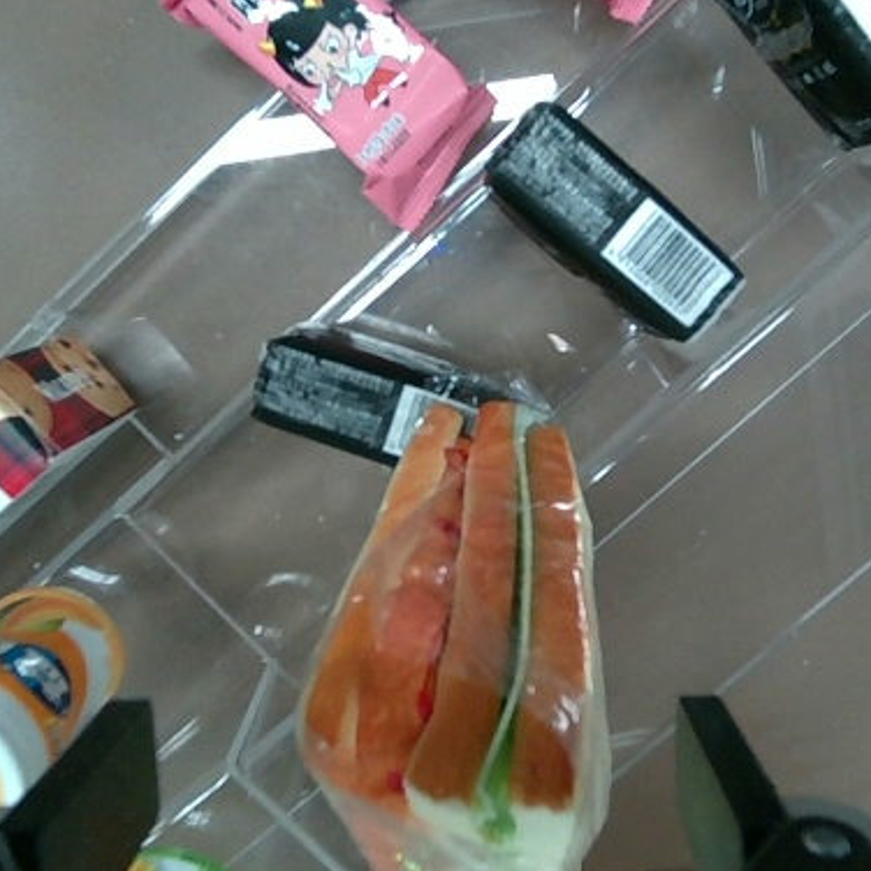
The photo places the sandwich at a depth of sixteen centimetres.
